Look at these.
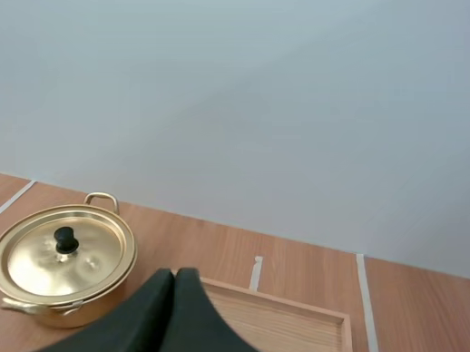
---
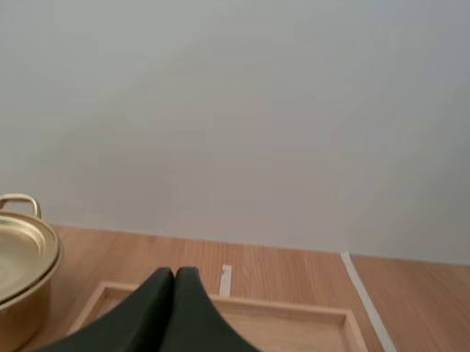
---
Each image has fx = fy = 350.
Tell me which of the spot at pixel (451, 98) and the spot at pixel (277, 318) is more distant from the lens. the spot at pixel (451, 98)
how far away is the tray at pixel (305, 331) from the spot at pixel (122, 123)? around 32.5 centimetres
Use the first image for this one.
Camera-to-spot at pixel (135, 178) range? around 60.8 centimetres
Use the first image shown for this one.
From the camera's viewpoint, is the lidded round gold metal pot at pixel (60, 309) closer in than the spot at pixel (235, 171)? yes
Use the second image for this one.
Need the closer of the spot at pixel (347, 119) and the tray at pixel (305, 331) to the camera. the tray at pixel (305, 331)
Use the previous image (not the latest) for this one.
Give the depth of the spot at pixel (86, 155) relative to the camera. around 60.2 centimetres
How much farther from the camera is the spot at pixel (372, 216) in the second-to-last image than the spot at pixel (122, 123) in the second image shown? 10.2 centimetres
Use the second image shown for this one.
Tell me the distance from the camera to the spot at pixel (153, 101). around 43.9 centimetres
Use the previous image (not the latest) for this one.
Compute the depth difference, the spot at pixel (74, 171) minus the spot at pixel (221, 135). around 9.6 centimetres
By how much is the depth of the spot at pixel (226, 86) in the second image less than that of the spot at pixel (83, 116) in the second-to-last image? 13.1 centimetres
